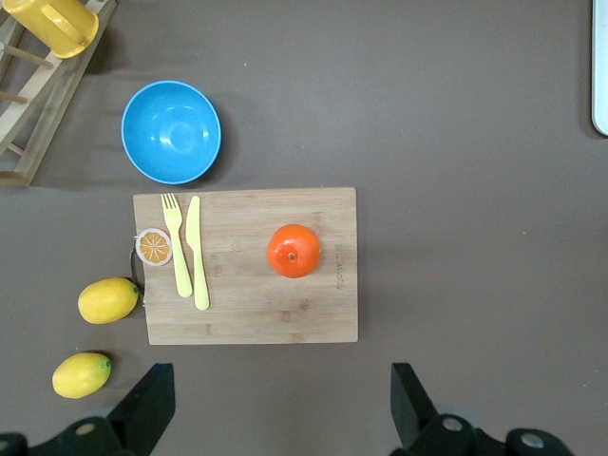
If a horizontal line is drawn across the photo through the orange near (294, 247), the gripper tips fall below it.
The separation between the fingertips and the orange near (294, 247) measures 32.4 cm.
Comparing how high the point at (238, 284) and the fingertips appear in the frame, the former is higher.
